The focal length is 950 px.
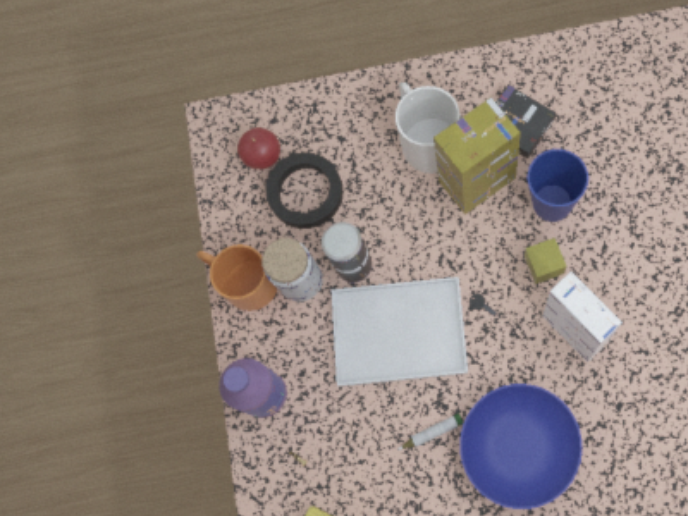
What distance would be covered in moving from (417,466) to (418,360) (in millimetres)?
144

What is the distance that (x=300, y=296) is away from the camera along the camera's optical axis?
4.432 ft

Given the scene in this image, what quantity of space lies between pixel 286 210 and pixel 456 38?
1214 mm

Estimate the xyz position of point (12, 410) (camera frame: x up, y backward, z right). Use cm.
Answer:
(-35.0, -235.2, -75.9)

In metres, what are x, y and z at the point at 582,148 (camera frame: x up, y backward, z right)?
(0.162, -1.385, 0.353)

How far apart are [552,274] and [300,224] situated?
369 mm

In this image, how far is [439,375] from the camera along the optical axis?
1.321 m

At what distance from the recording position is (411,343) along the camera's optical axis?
1345 mm

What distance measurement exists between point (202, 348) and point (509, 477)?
3.893ft

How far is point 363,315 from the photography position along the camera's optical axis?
136.5cm

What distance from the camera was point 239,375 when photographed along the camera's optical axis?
1.212 meters

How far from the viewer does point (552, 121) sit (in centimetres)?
139.3

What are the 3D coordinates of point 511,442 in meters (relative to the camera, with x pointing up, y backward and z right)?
(-0.251, -1.290, 0.227)

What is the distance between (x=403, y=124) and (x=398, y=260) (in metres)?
0.198

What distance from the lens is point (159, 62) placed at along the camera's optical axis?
2.537 metres

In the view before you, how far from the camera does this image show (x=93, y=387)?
2.338 metres

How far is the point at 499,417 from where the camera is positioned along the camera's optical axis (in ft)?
4.258

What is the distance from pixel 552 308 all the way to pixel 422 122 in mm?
366
